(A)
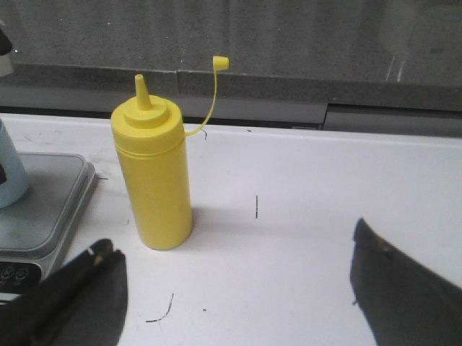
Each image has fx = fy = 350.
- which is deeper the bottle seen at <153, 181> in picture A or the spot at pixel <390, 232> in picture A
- The spot at pixel <390, 232> in picture A.
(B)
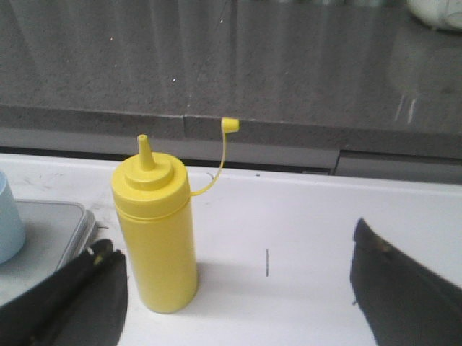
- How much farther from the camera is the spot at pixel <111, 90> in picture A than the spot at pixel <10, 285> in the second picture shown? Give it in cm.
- 18.7 cm.
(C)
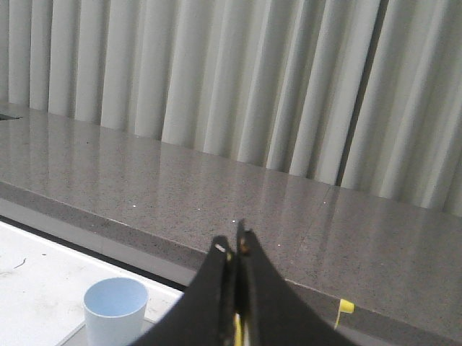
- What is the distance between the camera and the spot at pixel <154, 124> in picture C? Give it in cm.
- 140.1 cm.
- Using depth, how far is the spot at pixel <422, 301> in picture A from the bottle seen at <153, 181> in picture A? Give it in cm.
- 26.6 cm.
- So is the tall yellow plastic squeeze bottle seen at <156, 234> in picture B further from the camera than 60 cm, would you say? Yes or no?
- No.
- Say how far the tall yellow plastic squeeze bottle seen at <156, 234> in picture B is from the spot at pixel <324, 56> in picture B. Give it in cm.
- 51.8 cm.
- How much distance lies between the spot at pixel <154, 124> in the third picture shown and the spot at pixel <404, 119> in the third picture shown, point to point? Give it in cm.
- 87.9 cm.
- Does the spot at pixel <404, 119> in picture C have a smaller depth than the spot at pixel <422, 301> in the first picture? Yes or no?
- No.
